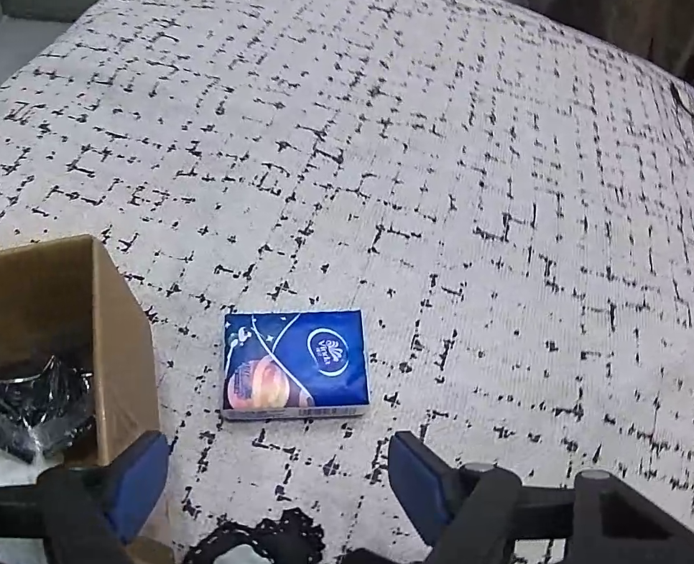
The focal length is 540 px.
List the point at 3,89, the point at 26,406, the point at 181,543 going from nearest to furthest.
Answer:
the point at 26,406, the point at 181,543, the point at 3,89

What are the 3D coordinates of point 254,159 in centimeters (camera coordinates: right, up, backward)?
(-6.1, 8.3, -35.3)

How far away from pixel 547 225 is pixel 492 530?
31.2 cm

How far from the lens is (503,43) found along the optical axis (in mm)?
499

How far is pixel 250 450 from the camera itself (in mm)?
254

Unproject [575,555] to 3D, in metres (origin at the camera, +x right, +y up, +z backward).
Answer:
(0.034, -0.038, -0.065)

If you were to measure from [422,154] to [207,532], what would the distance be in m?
0.288

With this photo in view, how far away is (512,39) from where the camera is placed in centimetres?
50.7

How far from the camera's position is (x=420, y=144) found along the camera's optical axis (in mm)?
387

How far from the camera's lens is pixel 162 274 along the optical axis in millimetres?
300

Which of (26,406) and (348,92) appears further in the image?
(348,92)

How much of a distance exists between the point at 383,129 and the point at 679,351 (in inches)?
10.34

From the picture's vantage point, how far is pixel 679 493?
0.256m

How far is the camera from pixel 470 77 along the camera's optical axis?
45.4cm

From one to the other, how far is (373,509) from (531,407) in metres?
0.103

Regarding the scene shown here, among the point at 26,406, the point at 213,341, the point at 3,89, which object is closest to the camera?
the point at 26,406

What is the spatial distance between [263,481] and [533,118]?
0.368 meters

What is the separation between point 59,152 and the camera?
33.9 cm

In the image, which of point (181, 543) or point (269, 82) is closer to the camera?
point (181, 543)

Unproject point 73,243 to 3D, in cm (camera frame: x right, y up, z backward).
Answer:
(-10.6, 1.6, -19.0)

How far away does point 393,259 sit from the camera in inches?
12.64

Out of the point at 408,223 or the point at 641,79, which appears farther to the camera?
the point at 641,79

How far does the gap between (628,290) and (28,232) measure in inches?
15.72
